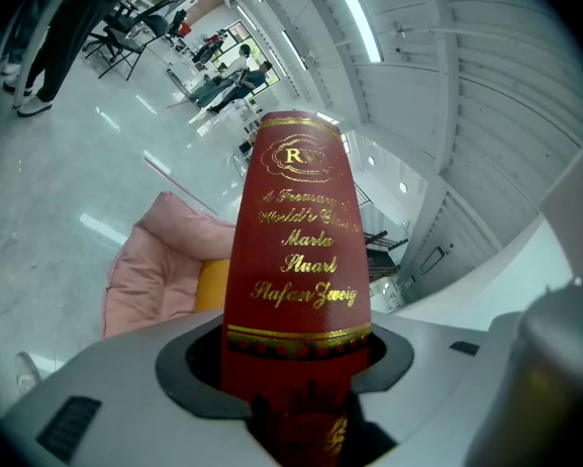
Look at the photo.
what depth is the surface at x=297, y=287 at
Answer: About 6.2 cm.
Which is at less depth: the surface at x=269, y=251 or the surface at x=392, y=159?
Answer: The surface at x=269, y=251.
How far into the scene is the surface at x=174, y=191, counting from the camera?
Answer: About 111.8 cm.
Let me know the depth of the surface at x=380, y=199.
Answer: About 438.1 cm.
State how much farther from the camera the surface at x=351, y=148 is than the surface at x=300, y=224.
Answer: About 455.5 cm.
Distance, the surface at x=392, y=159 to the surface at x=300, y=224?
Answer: About 428.3 cm.
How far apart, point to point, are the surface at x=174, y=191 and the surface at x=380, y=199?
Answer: About 508.2 cm.
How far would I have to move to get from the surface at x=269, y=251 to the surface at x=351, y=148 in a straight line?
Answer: About 578.6 cm.
